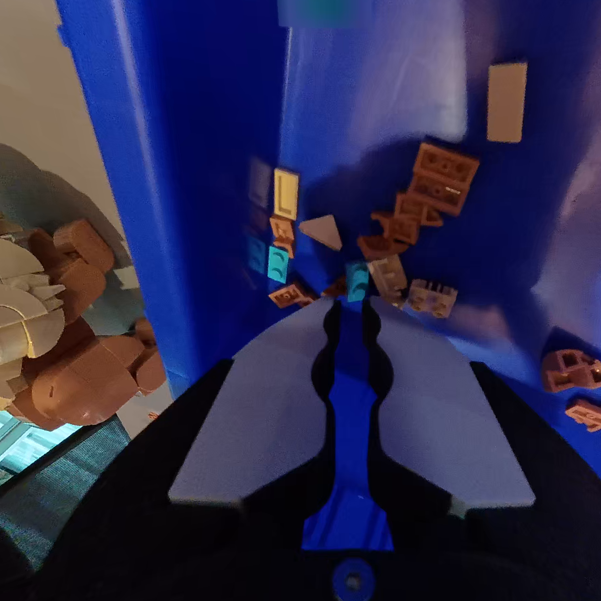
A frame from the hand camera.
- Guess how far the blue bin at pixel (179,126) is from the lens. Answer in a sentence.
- It's 8.3 centimetres away.
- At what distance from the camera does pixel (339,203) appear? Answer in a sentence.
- It's roughly 12.4 centimetres from the lens.
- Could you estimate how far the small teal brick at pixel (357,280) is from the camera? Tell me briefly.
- Close to 13.0 centimetres.
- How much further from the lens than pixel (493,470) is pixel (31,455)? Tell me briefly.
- 291.5 centimetres behind.
